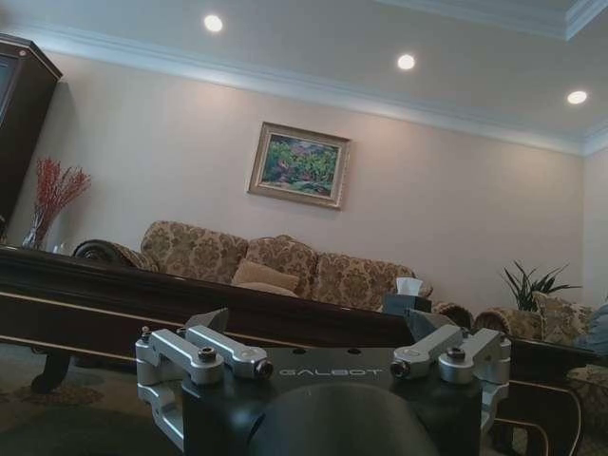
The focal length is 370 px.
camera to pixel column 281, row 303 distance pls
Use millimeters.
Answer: 846 millimeters
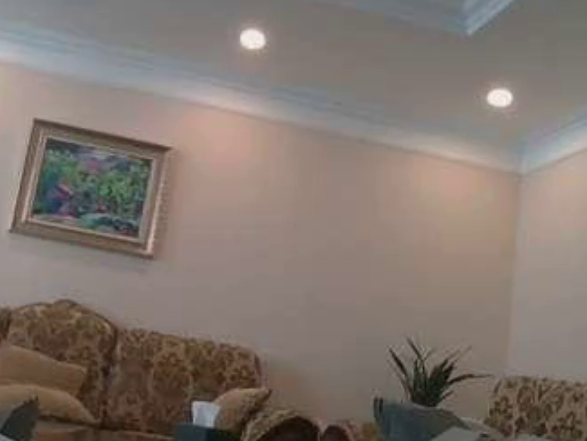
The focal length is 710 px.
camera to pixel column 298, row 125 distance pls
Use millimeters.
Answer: 4313 millimeters
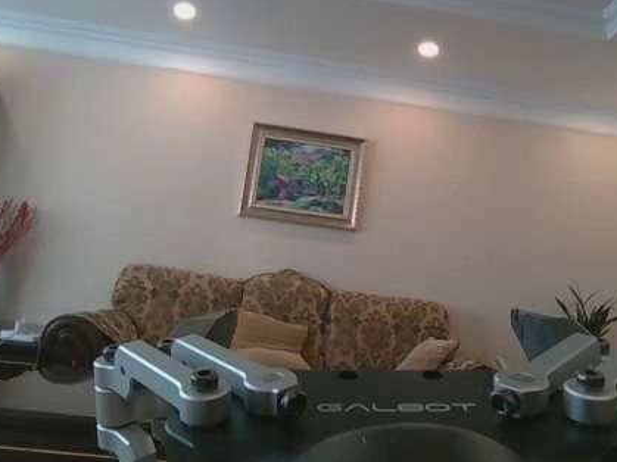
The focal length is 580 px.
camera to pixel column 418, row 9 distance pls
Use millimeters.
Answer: 3083 millimeters
